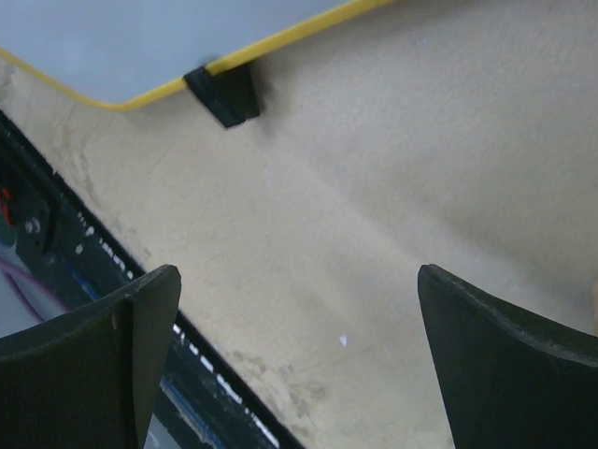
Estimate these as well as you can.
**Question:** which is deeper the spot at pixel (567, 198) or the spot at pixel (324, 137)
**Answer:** spot at pixel (324, 137)

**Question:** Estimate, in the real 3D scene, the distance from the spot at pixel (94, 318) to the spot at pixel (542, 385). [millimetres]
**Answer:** 93

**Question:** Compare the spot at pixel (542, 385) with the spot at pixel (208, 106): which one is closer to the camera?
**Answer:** spot at pixel (542, 385)

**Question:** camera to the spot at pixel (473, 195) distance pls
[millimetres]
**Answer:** 164

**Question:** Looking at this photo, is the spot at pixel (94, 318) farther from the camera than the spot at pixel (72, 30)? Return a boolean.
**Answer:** False

